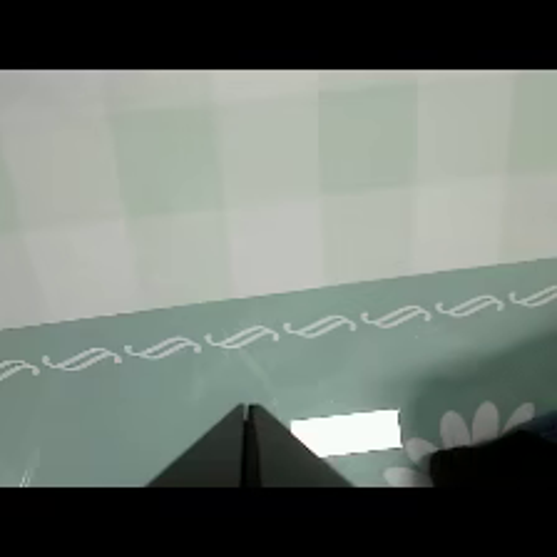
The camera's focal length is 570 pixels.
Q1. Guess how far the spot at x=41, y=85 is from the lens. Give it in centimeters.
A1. Somewhere near 22.3 cm.

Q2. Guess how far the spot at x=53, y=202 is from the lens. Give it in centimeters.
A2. Somewhere near 24.1 cm.

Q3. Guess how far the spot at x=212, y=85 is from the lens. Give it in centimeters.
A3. Somewhere near 23.3 cm.

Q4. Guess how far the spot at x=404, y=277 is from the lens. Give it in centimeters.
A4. Somewhere near 27.9 cm.

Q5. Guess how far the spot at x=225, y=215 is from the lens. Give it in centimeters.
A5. Somewhere near 25.4 cm.

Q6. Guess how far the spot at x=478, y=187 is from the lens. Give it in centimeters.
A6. Somewhere near 26.7 cm.

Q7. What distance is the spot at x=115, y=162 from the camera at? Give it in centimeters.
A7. 23.8 cm, roughly.

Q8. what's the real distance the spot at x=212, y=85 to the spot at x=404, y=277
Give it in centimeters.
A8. Roughly 12.7 cm in a straight line.

